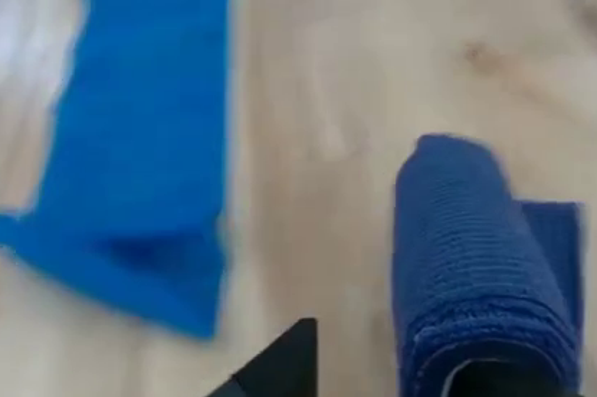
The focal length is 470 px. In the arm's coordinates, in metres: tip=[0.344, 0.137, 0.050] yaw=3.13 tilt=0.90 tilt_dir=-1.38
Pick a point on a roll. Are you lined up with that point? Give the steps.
Roll: at (475, 266)
Where the gripper would land if it went straight down: (410, 395)
Error right in the image ≈ 0.021 m
Error up in the image ≈ 0.005 m
Image right, in the arm's axes = (cos(yaw), sin(yaw)) = (cos(3.13), sin(3.13)) = (-1.000, 0.012)
Image up, in the arm's axes = (-sin(yaw), cos(yaw)) = (-0.012, -1.000)
Move = error right × image right + error up × image up = 0.021 × (-1.000, 0.012) + 0.005 × (-0.012, -1.000) = (-0.021, -0.005) m
New position = tip + move = (0.344, 0.137) + (-0.021, -0.005) = (0.323, 0.132) m
Length of the move = √((-0.021)² + (-0.005)²) = 0.022 m
Lined up (within 0.02 m)? 0.022 ≥ 0.02, so no
